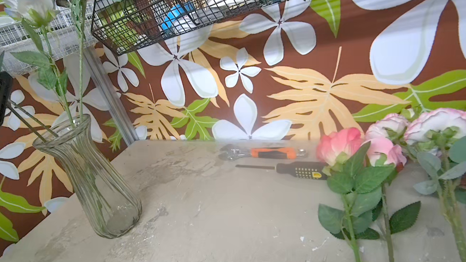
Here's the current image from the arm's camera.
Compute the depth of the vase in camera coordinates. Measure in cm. 45.1
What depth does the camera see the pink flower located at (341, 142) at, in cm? 38.5
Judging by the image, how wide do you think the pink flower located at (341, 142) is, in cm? 4.6
